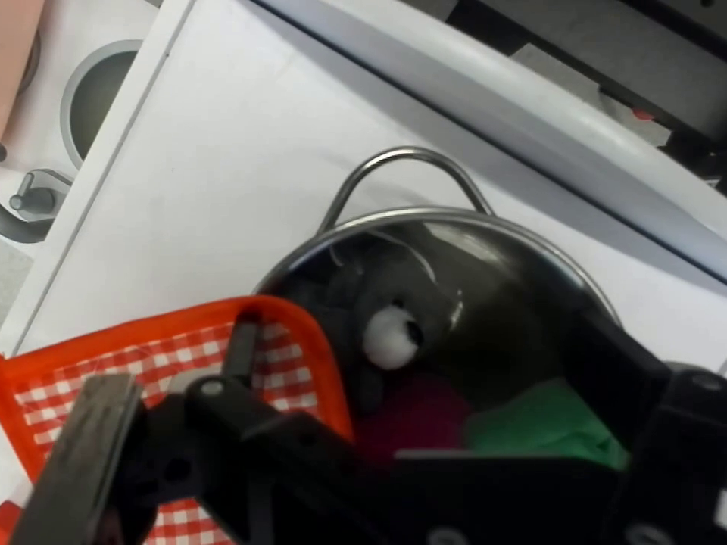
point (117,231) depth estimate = 0.21 metres
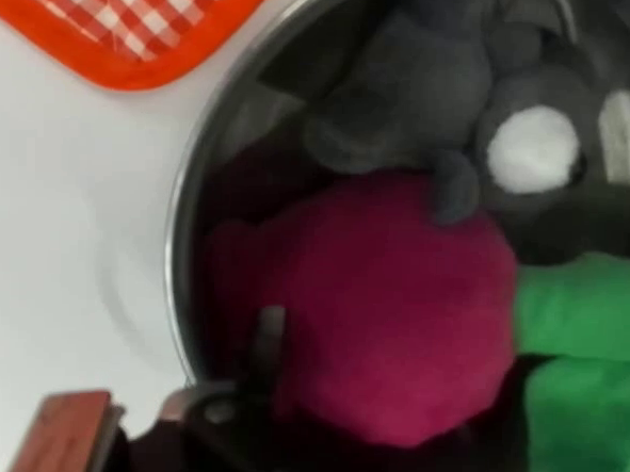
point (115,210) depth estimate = 0.20 metres
